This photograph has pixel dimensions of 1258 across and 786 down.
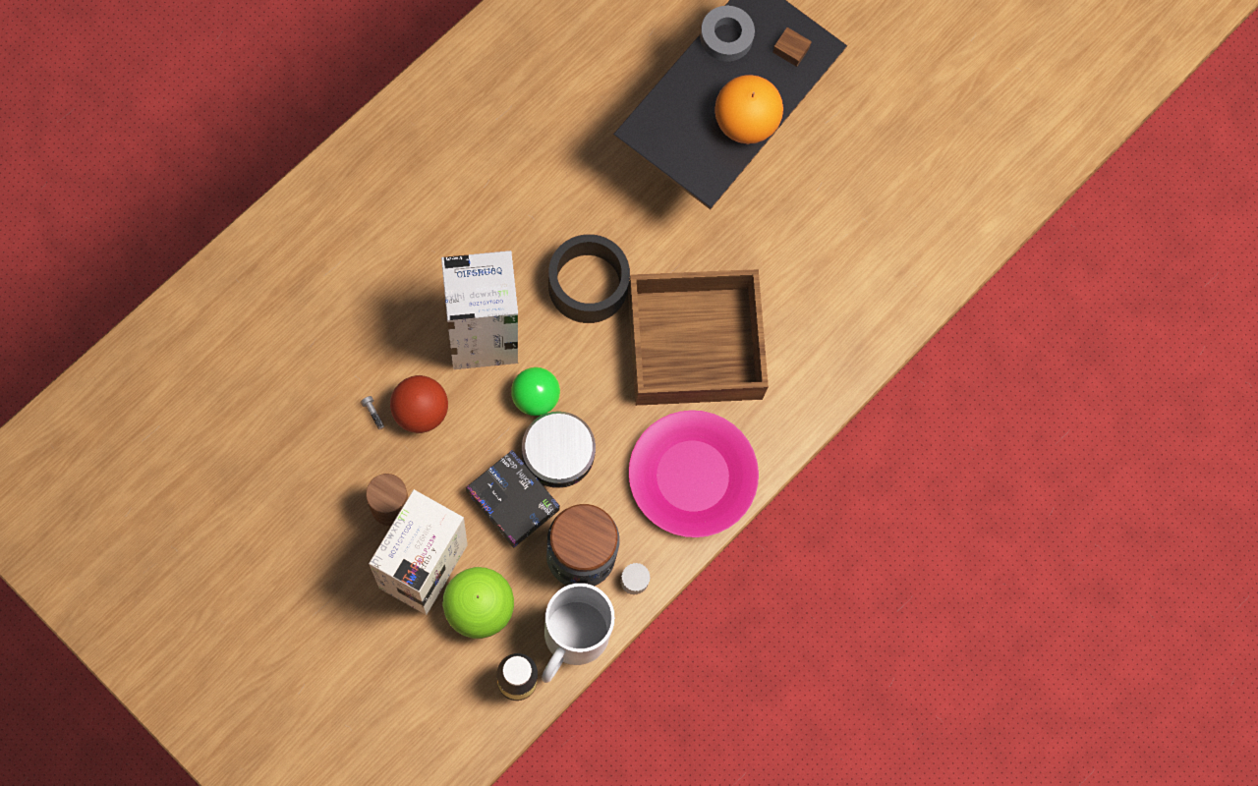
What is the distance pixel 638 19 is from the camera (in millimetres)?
2399

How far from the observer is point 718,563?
3.140 metres

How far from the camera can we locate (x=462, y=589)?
83.89 inches

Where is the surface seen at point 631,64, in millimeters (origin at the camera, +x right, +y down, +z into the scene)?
(3, -406, 2383)

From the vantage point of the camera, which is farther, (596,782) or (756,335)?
(596,782)

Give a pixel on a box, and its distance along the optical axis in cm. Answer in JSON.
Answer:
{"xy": [512, 498], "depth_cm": 220.1}

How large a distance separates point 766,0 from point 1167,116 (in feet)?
4.521

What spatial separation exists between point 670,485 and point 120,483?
632 millimetres

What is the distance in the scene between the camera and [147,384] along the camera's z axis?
88.30 inches

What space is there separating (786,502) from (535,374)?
41.11 inches

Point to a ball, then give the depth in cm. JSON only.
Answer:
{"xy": [536, 391], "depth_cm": 220.8}

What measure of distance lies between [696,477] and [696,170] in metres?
0.356

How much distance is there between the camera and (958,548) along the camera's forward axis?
10.394 ft

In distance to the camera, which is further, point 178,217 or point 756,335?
point 178,217

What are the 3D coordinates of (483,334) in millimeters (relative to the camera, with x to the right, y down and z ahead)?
(-162, -65, 2144)

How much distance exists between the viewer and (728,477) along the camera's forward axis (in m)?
2.248

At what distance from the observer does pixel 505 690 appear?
2106 mm

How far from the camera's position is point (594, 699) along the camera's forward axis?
3071 mm
